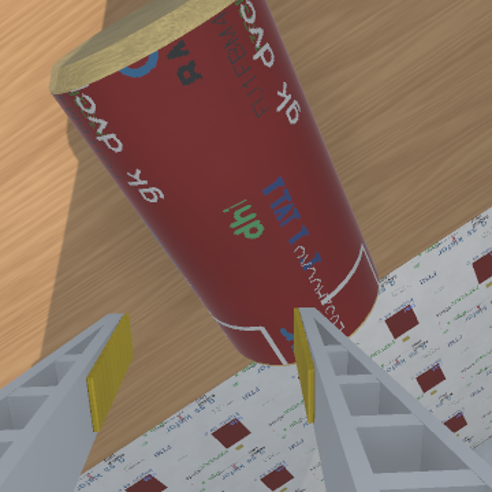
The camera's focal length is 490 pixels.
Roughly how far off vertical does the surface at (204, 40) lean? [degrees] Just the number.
76
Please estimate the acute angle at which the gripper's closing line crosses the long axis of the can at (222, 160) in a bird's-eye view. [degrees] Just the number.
65
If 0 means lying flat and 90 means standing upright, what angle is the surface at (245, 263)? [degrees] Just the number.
18
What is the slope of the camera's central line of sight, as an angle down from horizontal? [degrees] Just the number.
58
